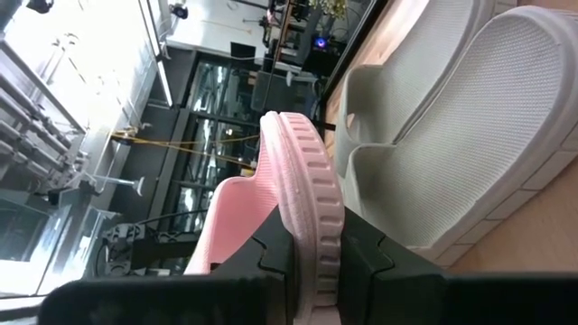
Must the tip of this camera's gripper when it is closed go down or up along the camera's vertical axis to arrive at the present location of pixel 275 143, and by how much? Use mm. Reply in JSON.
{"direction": "up", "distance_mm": 24}

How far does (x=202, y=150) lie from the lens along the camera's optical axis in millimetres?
4577

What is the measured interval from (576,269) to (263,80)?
3.29 meters

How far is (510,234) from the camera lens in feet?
0.52

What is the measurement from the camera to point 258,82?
3280mm

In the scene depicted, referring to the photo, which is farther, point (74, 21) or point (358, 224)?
point (74, 21)

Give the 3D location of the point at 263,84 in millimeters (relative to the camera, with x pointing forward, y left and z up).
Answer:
(3266, 267, 837)

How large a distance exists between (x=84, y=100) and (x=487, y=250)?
4.21m

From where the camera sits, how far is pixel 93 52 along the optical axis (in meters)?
3.48

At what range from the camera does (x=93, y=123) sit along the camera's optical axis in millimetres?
3628

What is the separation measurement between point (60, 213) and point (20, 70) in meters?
1.34

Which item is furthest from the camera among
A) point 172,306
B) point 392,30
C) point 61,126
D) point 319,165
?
point 61,126

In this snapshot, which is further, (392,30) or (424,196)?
(392,30)

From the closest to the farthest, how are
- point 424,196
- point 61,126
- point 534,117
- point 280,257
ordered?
1. point 280,257
2. point 534,117
3. point 424,196
4. point 61,126

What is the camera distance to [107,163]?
398.3 centimetres

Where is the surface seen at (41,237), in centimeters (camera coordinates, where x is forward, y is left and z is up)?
(249.0, 210.8, -67.0)

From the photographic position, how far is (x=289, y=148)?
9.5 centimetres

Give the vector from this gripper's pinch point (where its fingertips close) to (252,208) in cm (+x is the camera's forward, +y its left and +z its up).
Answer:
(5.9, 3.0, -0.9)

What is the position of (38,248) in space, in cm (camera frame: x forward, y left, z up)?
(252.9, 216.4, -77.4)

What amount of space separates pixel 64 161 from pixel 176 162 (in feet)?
5.04

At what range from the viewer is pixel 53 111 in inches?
117.54

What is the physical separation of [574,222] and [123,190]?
15.223 feet

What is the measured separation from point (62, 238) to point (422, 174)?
371.7cm

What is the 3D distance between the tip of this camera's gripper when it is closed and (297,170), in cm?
2.6

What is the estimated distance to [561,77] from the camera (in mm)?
116

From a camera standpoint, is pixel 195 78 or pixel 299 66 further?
pixel 195 78

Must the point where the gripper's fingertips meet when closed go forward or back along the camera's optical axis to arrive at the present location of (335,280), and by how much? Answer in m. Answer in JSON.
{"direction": "back", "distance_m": 0.028}
